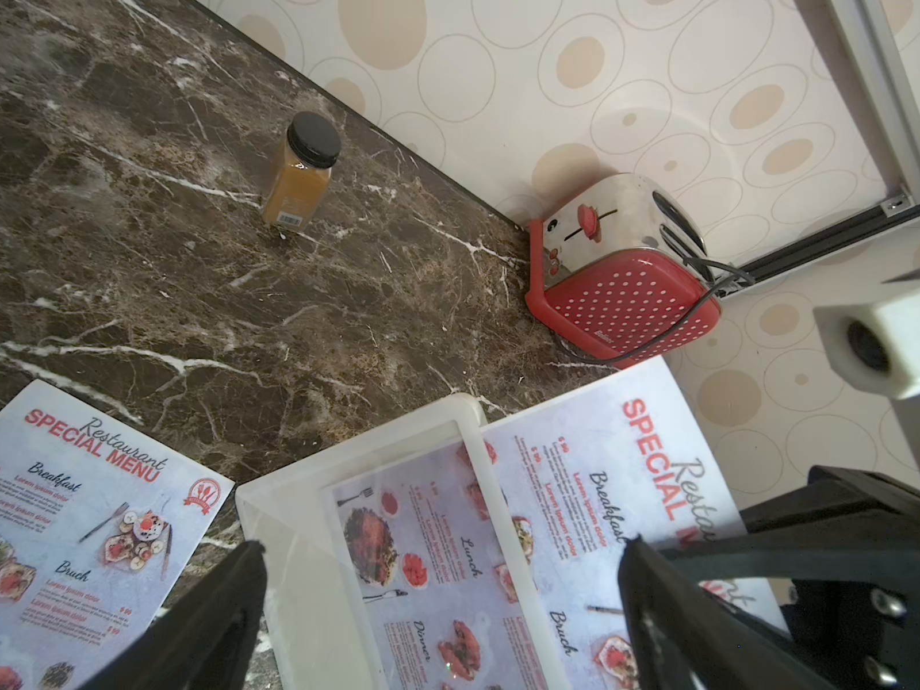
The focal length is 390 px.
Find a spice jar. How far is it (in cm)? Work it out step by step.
Position in the image: (308, 152)
Edge pixels: (281, 224), (321, 116)
Span in the image = √((321 − 281)² + (224 − 116)²) = 115 px
Real span ≈ 10.2 cm
Depth = focal length × real span ÷ span in the image = 390 × 10.2 ÷ 115 = 34.6 cm
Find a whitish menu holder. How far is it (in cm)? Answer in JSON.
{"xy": [324, 643], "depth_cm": 24.0}
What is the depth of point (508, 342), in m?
0.546
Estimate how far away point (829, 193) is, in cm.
62.3
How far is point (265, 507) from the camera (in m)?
0.268
